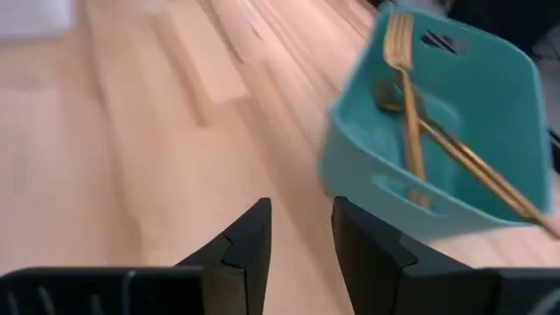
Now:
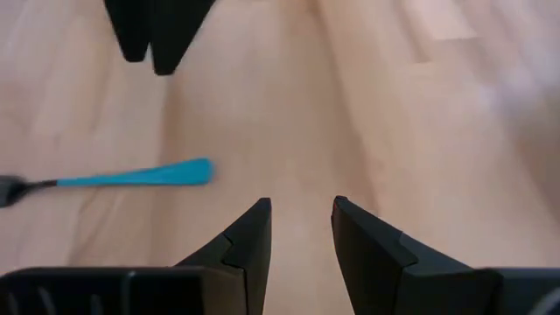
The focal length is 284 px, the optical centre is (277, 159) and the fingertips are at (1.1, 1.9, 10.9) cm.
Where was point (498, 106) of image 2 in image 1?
[268, 156]
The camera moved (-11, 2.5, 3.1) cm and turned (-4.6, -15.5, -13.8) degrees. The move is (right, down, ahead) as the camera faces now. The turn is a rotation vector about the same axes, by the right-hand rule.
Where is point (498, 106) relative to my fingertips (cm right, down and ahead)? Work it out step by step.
Same point in image 1: (268, 156)
Lens distortion: small
Without the rotation = (268, 156) rotated by (4.6, 15.5, 13.8) degrees = (349, 140)
Disparity in x = 349 - 498 = -149 px
Pixels from centre = 349 - 277 = 72 px
Depth = (focal length * move right - pixels from centre * move ahead) / disparity = (284 * (-11) - 72 * 3.1) / (-149) = (-3124 - 223.2) / (-149) = -3347.2 / (-149) = 22.5 cm
Right of the camera ≈ 17.7 cm
Down from the camera ≈ -4.2 cm
Offset = (right, down, depth) - fingertips = (17.7, -4.2, 22.5) - (1.1, 1.9, 10.9) = (16.6, -6.1, 11.6) cm
Would the fingertips close on that exact spot? no
